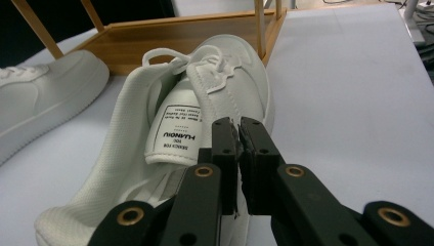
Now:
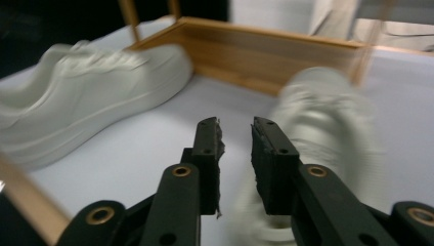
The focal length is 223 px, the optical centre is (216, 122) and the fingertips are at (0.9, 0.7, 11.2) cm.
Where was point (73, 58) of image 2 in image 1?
out of view
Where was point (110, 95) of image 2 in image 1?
[10, 114]
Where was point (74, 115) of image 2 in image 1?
out of view
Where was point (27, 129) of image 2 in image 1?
out of view
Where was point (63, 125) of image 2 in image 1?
out of view
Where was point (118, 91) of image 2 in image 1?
[18, 108]
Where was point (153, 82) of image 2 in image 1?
[61, 90]
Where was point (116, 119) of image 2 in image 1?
[30, 138]
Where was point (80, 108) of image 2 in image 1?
out of view
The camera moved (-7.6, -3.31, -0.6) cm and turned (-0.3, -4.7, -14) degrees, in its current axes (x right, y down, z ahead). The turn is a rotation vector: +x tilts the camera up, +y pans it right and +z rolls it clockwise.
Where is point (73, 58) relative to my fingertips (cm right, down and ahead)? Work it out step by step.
Match in image 1: out of view, so can't triangulate
Estimated depth ~ 26.7 cm
Right of the camera ~ -17.3 cm
Down from the camera ~ -7.7 cm
From the fingertips = (right, down, depth) - fingertips = (-17.3, -7.7, 26.7) - (0.9, 0.7, 11.2) = (-18.2, -8.4, 15.5) cm
Is that point where the fingertips would close? no
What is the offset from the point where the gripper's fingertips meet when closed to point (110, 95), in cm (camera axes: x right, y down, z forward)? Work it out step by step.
Match in image 1: (10, 114)
Lens distortion: small
With the camera's turn undone = (10, 114) rotated by (0.3, 4.7, 14) degrees = (49, 69)
Shift in x = 49 - 110 = -61 px
Pixels from centre = 49 - 216 = -167 px
Depth = (focal length * move right - pixels from centre * move ahead) / shift = (223 * (-7.6) - (-167) * (-0.6)) / (-61) = (-1694.8 - 100.2) / (-61) = -1795 / (-61) = 29.4 cm
Right of the camera ~ -14.1 cm
Down from the camera ~ -3.5 cm
From the fingertips = (right, down, depth) - fingertips = (-14.1, -3.5, 29.4) - (0.9, 0.7, 11.2) = (-15.0, -4.2, 18.2) cm
Is that point where the fingertips would close? no
